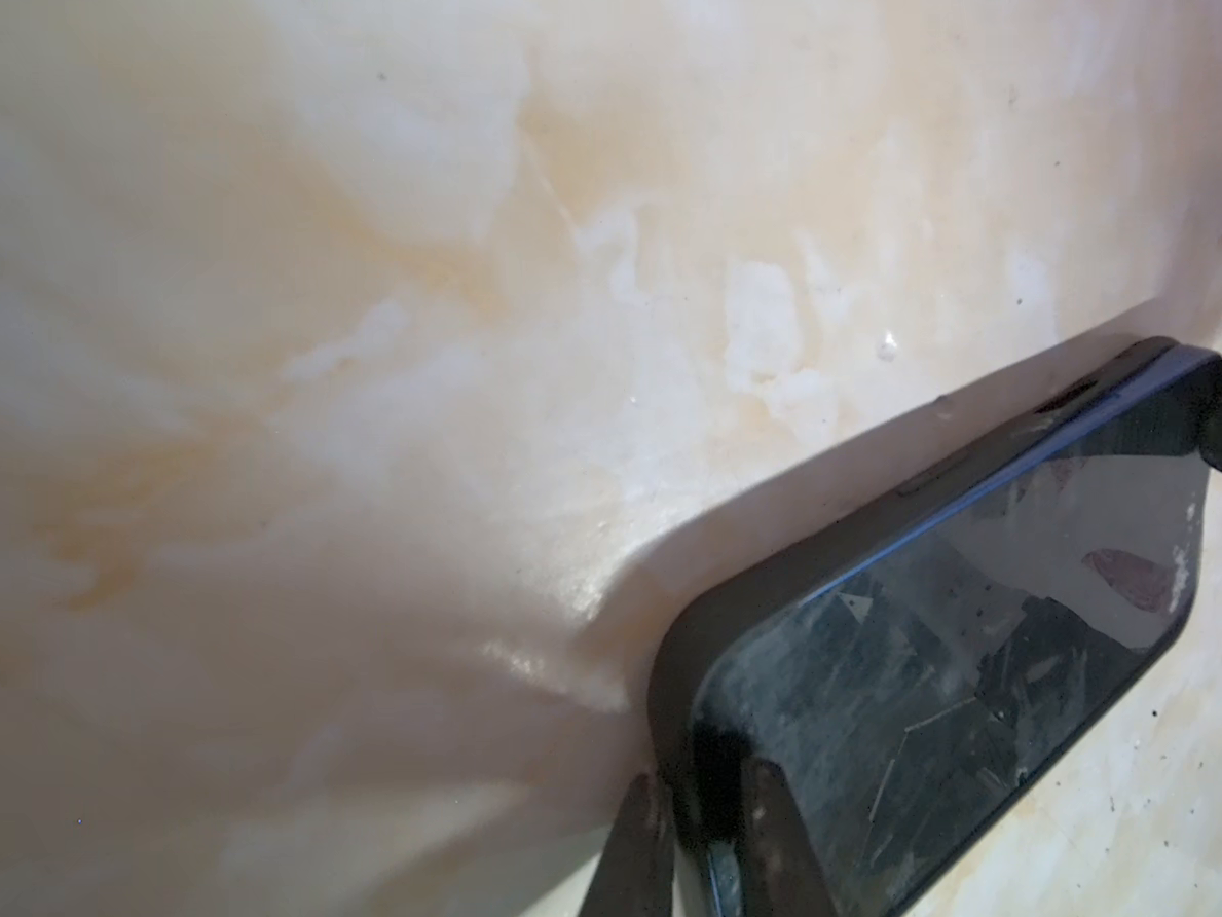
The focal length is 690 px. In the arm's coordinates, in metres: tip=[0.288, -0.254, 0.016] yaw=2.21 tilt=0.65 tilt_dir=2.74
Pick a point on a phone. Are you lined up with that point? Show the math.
Phone: at (912, 658)
Going straight down, the gripper lands at: (695, 820)
Gap right in the image ~ 0.040 m
Gap up in the image ~ 0.012 m
Image right, in the arm's axes = (cos(yaw), sin(yaw)) = (cos(2.21), sin(2.21)) = (-0.597, 0.803)
Image up, in the arm's axes = (-sin(yaw), cos(yaw)) = (-0.803, -0.597)
Move = gap right * image right + gap up * image up = 0.040 * (-0.597, 0.803) + 0.012 * (-0.803, -0.597) = (-0.034, 0.025) m
New position = tip + move = (0.288, -0.254) + (-0.034, 0.025) = (0.254, -0.229) m
Length of the move = sqrt((-0.034)**2 + 0.025**2) = 0.042 m
Lined up (within 0.02 m)? 0.042 >= 0.02, so no
